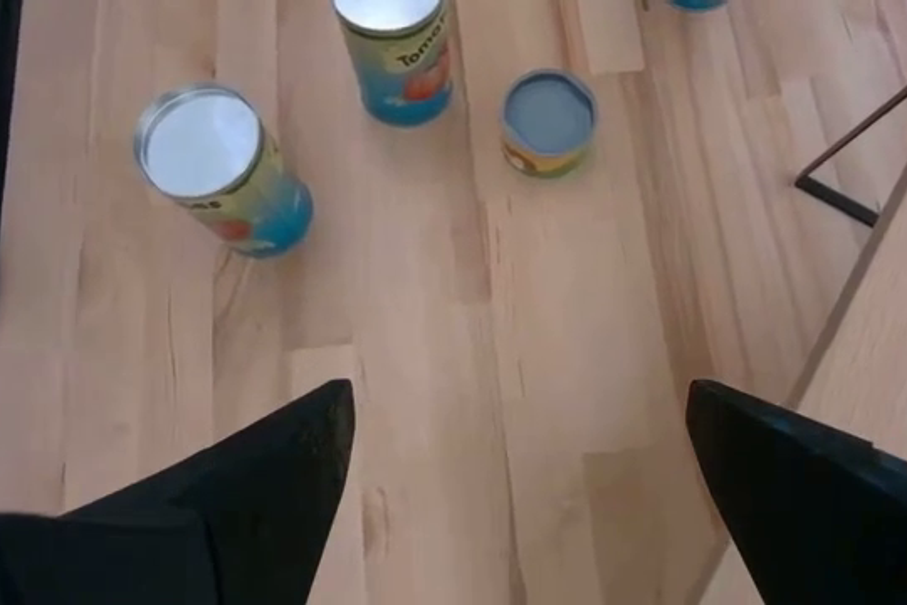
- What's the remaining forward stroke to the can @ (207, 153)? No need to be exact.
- roughly 0.20m
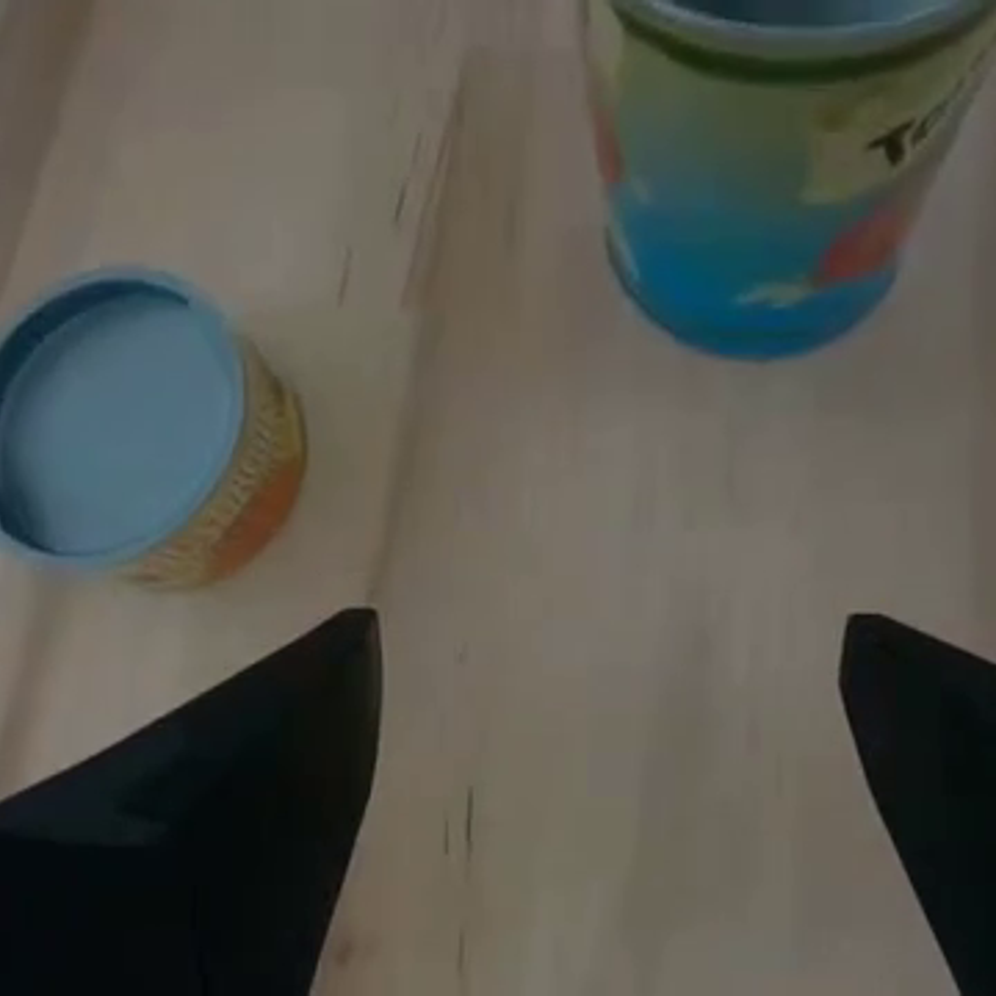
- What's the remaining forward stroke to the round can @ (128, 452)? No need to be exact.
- roughly 0.08m
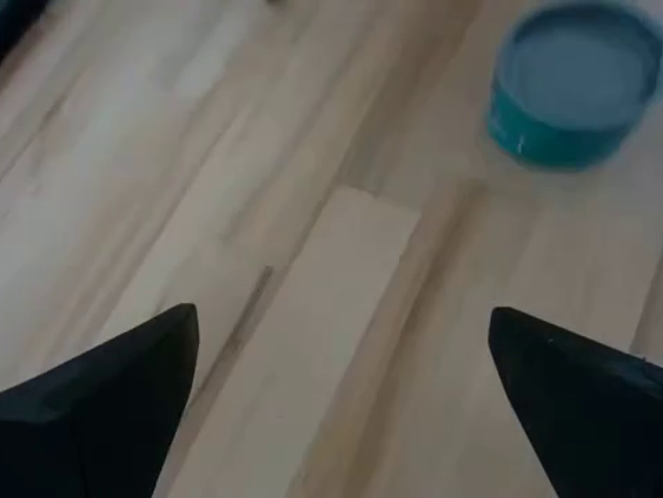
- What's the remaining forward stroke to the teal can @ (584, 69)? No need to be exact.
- roughly 0.10m
